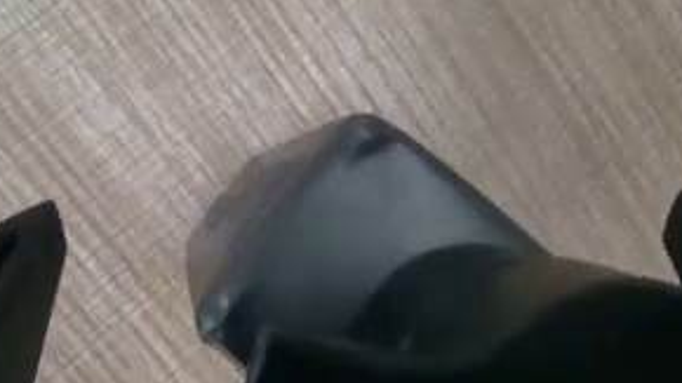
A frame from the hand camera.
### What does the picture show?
A blurry close-up of a dark, partly see-through object over a streaked, wood-like surface, with dark gripper tips at the left and right edges.

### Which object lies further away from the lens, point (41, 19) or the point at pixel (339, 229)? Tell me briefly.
Point (41, 19).

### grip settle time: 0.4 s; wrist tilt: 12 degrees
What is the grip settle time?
The grip settle time is 0.4 s.

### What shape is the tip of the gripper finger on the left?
It narrows to an angular point.

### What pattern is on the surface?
Fine wood-grain-like streaks

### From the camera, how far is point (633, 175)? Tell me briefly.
Somewhere near 20.8 cm.

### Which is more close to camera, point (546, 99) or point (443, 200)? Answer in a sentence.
Point (443, 200) is closest.

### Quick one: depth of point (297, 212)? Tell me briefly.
Depth: 8.9 cm.

